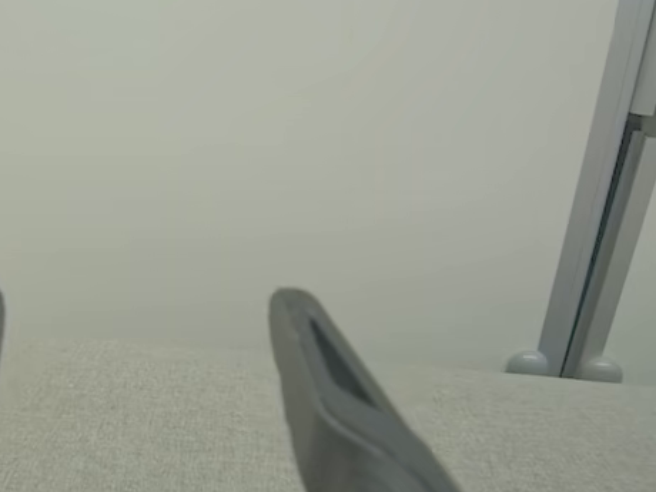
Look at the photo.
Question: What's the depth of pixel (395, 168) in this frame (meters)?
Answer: 0.724 m

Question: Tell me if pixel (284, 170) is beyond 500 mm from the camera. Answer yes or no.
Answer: yes

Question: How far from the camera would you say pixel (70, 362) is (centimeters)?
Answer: 43.1 cm

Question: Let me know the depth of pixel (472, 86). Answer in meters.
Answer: 0.701 m

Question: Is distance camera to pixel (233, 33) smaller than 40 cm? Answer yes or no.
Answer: no

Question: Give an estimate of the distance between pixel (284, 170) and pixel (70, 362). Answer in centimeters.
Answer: 34.9 cm

